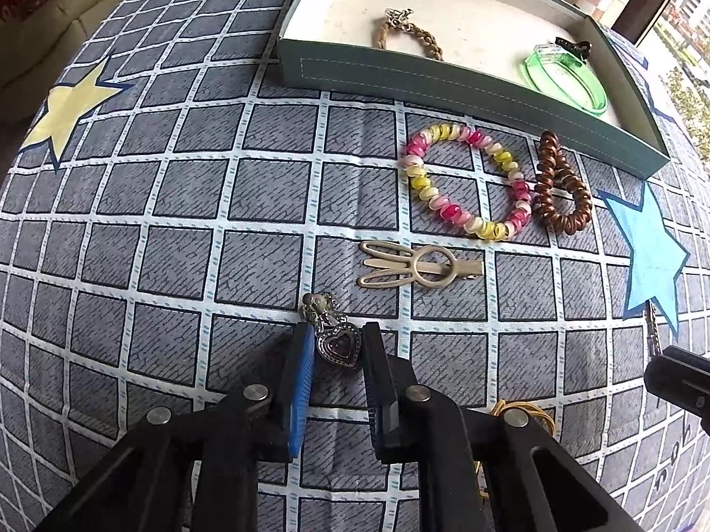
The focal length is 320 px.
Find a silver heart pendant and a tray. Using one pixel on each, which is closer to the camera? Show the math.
Silver heart pendant: pixel (339, 343), depth ≈ 12.5 cm
Tray: pixel (488, 19), depth ≈ 20.6 cm
Compare the depths: 12.5 < 20.6
Answer: silver heart pendant
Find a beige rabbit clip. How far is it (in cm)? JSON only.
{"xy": [400, 264], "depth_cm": 13.7}
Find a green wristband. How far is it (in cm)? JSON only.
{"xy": [551, 68], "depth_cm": 18.8}
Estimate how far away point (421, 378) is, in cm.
12.3
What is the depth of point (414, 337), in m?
0.129
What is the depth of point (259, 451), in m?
0.065
